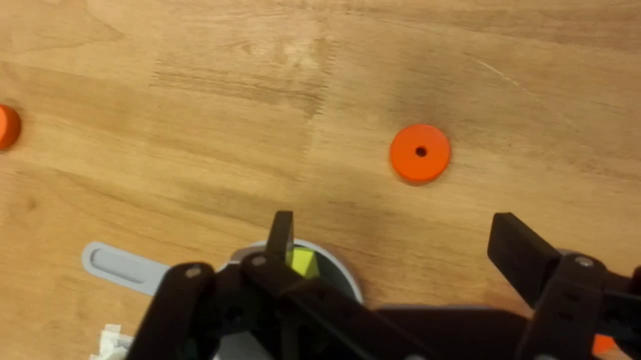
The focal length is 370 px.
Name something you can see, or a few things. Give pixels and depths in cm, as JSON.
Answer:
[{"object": "scratch", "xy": [501, 74], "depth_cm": 23.6}, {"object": "handle", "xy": [120, 264], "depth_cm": 21.3}, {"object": "yellow block", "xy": [304, 262], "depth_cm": 19.5}]

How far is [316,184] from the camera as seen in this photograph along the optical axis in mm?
252

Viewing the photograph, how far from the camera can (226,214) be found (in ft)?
0.860

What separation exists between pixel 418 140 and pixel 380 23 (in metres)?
0.088

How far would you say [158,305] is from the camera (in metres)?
0.093

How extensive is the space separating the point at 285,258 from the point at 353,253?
126 mm

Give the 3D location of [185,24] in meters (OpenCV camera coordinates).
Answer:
(-0.104, -0.120, 0.278)

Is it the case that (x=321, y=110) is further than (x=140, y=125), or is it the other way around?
(x=140, y=125)

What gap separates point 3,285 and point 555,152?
413 millimetres

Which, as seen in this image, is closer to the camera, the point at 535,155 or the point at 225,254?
the point at 535,155

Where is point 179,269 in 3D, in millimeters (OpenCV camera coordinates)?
(-41, 25, 107)

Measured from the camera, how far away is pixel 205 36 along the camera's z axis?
27.5 centimetres

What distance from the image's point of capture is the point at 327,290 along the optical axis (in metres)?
0.093

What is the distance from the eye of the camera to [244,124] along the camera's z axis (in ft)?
0.867

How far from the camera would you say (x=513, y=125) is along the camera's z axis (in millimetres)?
232

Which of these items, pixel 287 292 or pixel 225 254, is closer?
pixel 287 292

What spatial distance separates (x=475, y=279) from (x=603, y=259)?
0.073 metres

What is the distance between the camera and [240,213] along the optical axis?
260mm
